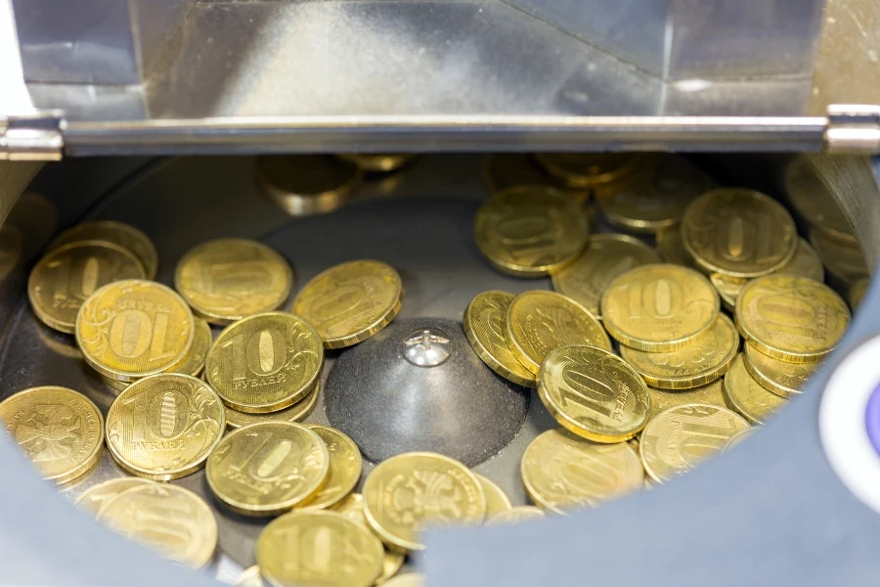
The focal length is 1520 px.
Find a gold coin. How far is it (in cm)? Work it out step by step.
Pixel: (267, 468)
Edges: (207, 480), (329, 455)
Size in the image = sqrt((329 - 207)**2 + (480 - 455)**2) = 125 px
Physical size ~ 2.3 cm
Depth = focal length * physical size / size in the image = 1520 * 2.3 / 125 = 28.0 cm
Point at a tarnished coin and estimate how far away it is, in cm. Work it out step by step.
Pixel: (420, 497)
Edges: (365, 505), (482, 488)
Size in the image = sqrt((482 - 365)**2 + (505 - 488)**2) = 118 px
Physical size ~ 2.1 cm
Depth = focal length * physical size / size in the image = 1520 * 2.1 / 118 = 27.1 cm
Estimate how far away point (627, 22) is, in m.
0.279
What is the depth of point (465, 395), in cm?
29.5
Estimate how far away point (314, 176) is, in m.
0.349
